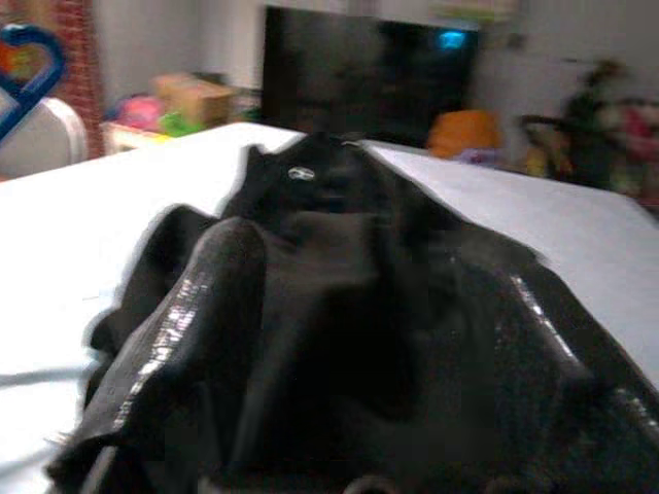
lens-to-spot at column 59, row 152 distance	31.5 in
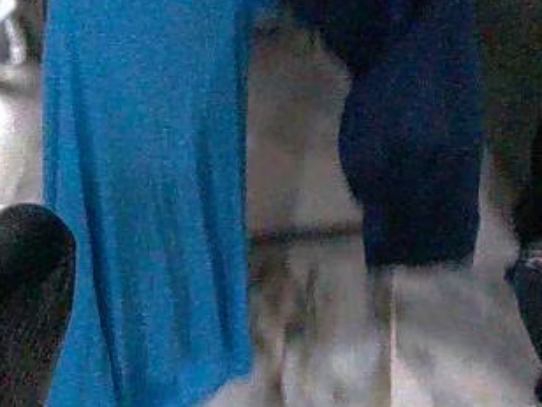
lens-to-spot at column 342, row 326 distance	41.8 in
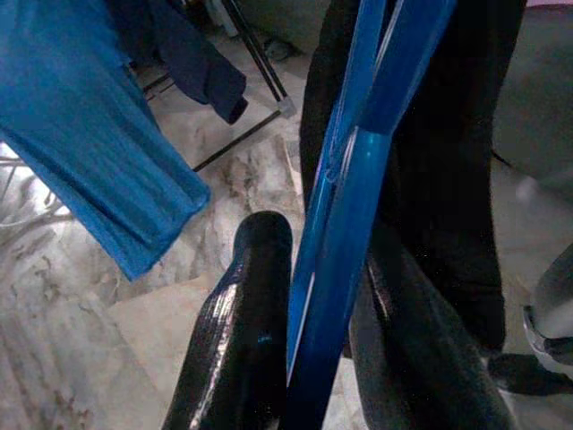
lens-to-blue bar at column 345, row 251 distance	2.4 in
